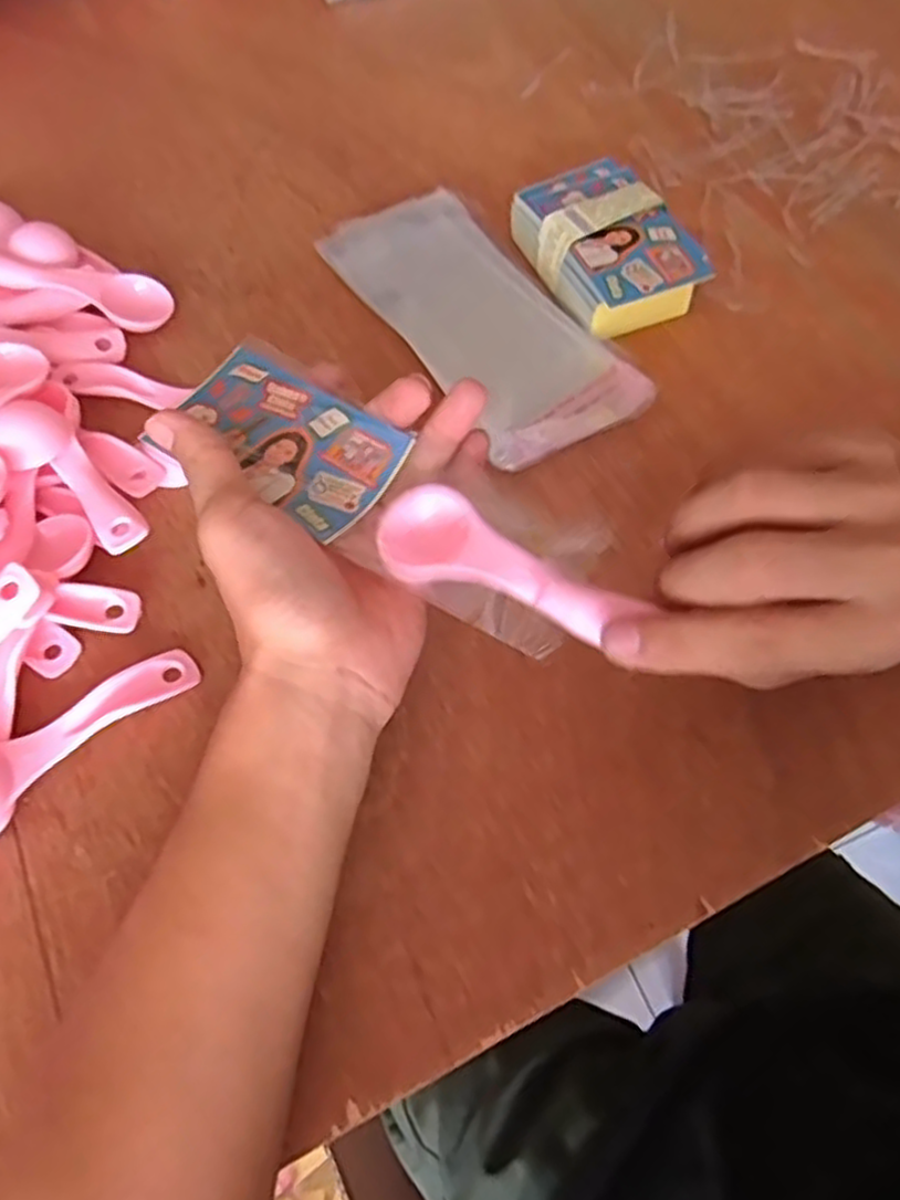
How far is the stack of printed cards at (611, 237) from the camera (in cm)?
43.0
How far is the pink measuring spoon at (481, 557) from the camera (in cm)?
27.9
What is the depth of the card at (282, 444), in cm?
31.9
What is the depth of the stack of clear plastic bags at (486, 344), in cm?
42.4
